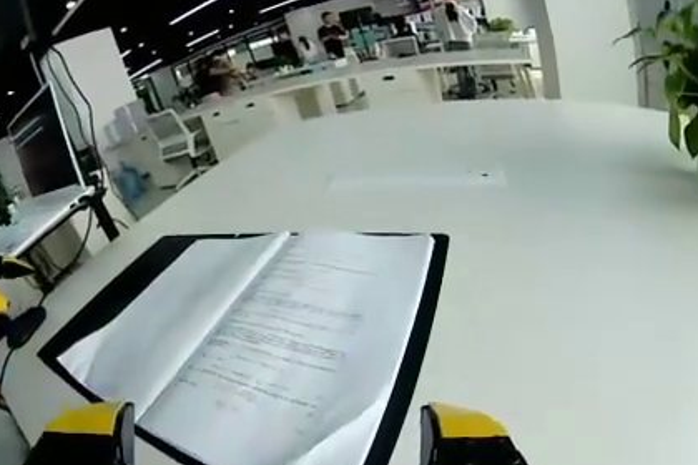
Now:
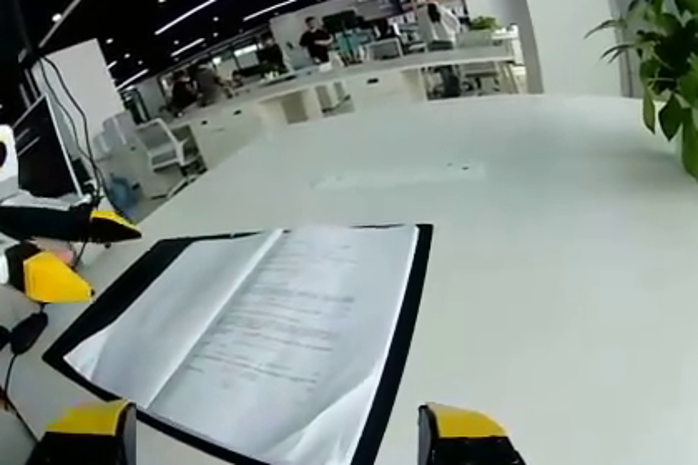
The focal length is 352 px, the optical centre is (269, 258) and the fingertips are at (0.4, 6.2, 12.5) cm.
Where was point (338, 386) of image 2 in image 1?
[340, 413]
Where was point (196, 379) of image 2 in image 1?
[190, 394]
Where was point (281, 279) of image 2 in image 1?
[286, 288]
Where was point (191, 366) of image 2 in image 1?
[186, 379]
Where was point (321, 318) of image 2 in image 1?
[326, 334]
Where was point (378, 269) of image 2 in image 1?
[388, 283]
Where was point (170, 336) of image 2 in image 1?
[166, 343]
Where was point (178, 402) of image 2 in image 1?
[170, 419]
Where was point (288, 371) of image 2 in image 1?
[288, 392]
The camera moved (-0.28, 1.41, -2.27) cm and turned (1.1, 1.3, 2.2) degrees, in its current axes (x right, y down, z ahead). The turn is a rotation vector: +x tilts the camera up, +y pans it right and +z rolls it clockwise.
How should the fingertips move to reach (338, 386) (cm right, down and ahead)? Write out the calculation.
Same point in image 1: (340, 413)
Lens distortion: too large to triangulate
Estimated depth ≈ 24.0 cm
Right of the camera ≈ 5.0 cm
Down from the camera ≈ 9.3 cm
From the fingertips = (right, down, depth) - fingertips = (5.0, 9.3, 24.0) - (0.4, 6.2, 12.5) = (4.6, 3.1, 11.5) cm
Between the fingers? no
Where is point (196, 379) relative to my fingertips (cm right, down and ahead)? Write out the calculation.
Same point in image 1: (190, 394)
Lens distortion: too large to triangulate
Estimated depth ≈ 29.5 cm
Right of the camera ≈ -6.5 cm
Down from the camera ≈ 10.8 cm
From the fingertips = (right, down, depth) - fingertips = (-6.5, 10.8, 29.5) - (0.4, 6.2, 12.5) = (-6.9, 4.6, 17.0) cm
Between the fingers? no
